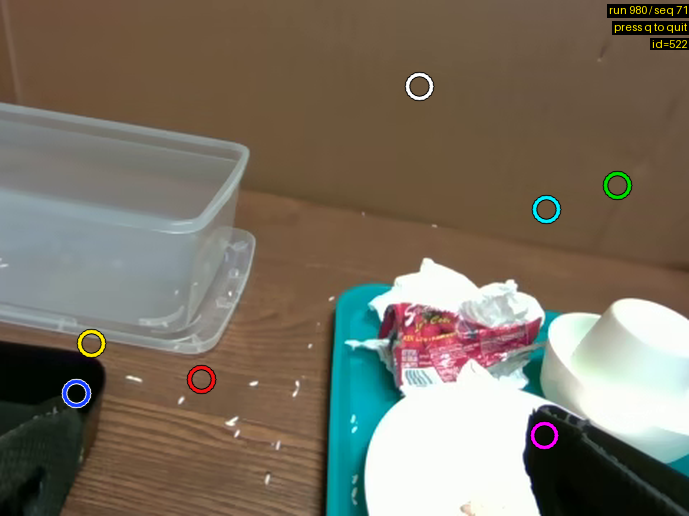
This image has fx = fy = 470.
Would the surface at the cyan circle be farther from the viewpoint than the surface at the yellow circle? Yes
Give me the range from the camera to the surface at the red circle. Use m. 0.316 m
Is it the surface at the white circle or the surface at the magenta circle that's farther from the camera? The surface at the white circle
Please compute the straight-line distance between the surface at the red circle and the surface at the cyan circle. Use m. 0.488 m
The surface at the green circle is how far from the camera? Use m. 0.598 m
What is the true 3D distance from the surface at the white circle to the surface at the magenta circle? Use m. 0.510 m
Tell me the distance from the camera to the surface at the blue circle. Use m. 0.263 m
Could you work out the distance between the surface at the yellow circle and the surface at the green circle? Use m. 0.605 m
